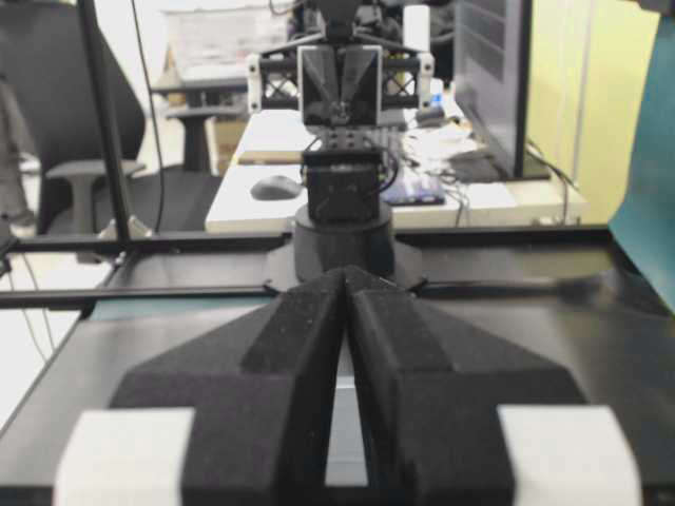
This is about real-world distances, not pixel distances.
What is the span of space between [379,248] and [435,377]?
2.078 ft

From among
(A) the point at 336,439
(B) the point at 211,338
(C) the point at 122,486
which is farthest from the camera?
(A) the point at 336,439

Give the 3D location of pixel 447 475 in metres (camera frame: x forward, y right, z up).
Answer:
(0.077, 0.013, -0.024)

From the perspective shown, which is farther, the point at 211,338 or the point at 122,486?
the point at 211,338

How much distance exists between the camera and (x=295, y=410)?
85mm

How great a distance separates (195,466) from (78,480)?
1.3 centimetres

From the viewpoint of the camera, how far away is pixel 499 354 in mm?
92

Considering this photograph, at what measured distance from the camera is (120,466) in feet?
0.236

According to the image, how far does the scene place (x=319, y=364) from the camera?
4.19 inches

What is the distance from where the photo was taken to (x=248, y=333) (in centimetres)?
10.2

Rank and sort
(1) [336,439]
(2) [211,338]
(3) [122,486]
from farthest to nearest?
1. (1) [336,439]
2. (2) [211,338]
3. (3) [122,486]

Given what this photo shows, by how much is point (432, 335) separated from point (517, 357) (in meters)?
0.015

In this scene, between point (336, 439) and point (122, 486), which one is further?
point (336, 439)

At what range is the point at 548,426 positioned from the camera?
78mm

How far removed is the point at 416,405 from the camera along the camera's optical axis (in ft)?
0.261

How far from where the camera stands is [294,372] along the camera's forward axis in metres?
0.086

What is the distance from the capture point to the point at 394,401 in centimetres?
8.5

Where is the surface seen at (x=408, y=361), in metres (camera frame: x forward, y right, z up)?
(0.091, 0.010, -0.013)

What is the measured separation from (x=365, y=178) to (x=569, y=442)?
2.004 ft

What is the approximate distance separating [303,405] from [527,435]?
0.029m

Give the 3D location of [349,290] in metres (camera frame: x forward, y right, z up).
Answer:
(0.139, 0.003, -0.006)

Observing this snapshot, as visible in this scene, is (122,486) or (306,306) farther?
(306,306)
